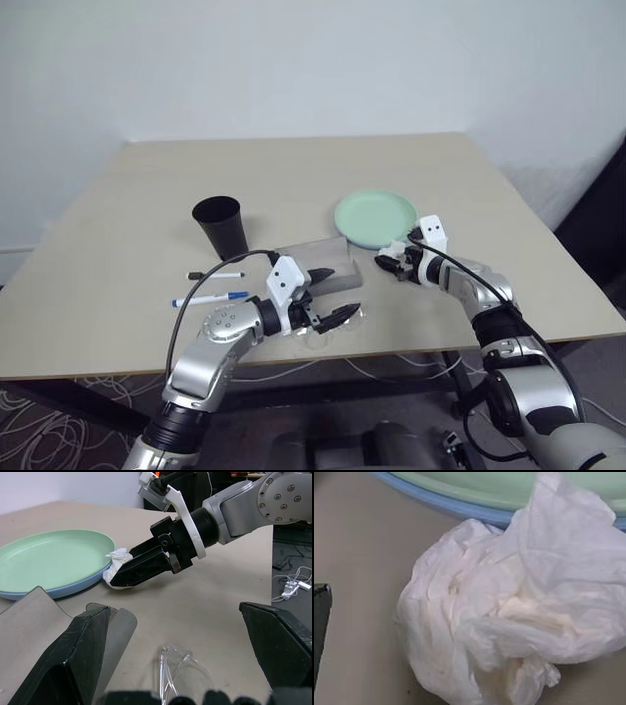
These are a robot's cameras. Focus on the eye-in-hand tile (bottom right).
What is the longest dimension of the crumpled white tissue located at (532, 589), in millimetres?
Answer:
Around 51 mm.
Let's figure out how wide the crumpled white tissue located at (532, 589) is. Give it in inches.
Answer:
Around 1.3 in.
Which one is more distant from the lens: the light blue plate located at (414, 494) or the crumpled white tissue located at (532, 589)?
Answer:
The light blue plate.
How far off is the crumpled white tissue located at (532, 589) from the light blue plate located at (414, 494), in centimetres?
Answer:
Around 3.9 cm.
